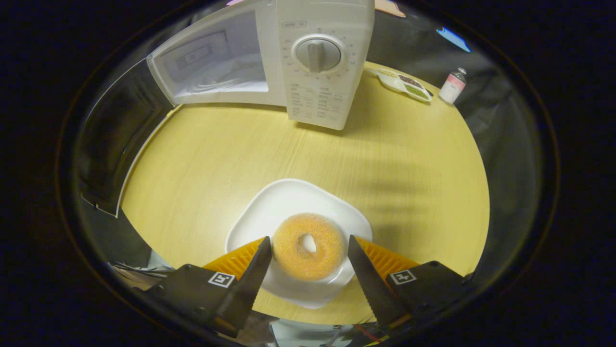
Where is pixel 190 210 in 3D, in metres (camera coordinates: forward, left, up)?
(0.165, 0.166, -0.052)

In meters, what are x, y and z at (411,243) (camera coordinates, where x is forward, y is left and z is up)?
(0.145, -0.129, -0.093)

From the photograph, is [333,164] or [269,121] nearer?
[333,164]

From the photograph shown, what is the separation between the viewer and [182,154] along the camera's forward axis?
20.2cm

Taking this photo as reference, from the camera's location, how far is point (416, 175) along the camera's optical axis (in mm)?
182

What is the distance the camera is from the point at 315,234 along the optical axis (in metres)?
0.133

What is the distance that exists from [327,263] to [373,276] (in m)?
0.054

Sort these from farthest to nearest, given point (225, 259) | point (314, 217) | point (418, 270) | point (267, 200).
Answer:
point (267, 200), point (314, 217), point (225, 259), point (418, 270)

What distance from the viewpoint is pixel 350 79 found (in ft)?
0.390

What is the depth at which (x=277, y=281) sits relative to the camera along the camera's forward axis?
0.420 feet

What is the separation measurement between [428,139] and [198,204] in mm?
390

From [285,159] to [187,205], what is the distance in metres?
0.164

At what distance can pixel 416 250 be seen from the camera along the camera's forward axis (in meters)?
0.140

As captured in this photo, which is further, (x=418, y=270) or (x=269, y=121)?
(x=269, y=121)

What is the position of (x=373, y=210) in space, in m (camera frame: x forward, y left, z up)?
(0.165, -0.076, -0.043)

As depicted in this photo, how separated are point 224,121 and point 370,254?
29.7 cm

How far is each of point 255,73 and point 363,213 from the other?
1.081 ft

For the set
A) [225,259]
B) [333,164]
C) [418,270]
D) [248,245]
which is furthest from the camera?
[333,164]

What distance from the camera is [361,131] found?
0.213 meters

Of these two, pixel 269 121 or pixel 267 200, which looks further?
pixel 269 121

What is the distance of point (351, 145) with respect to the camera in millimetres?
202

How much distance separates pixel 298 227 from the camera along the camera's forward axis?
136mm

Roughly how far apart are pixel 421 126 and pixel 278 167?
0.902 ft
